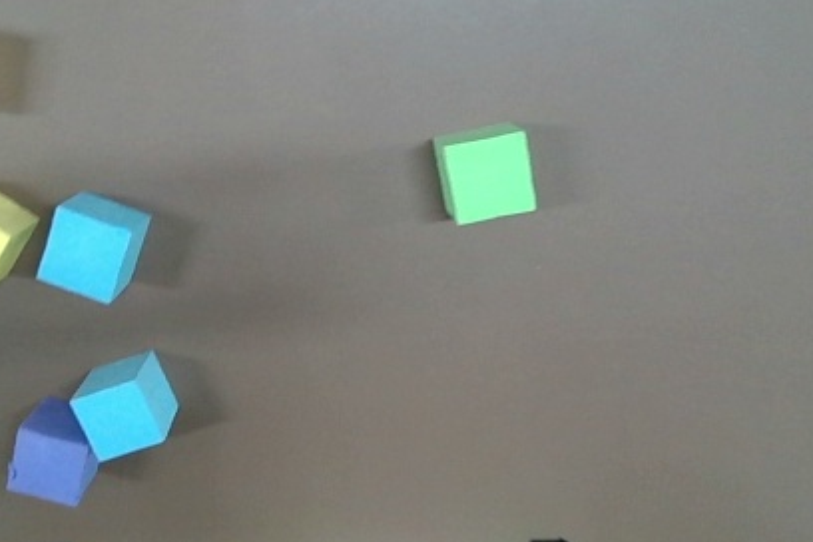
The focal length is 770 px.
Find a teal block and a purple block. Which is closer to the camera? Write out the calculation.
Teal block: at (485, 164), depth ≈ 55.4 cm
Purple block: at (52, 467), depth ≈ 63.2 cm
Depths: 55.4 < 63.2
Closer: teal block
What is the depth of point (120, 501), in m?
0.711
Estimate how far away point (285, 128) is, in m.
0.606
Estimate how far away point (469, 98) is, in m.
0.596
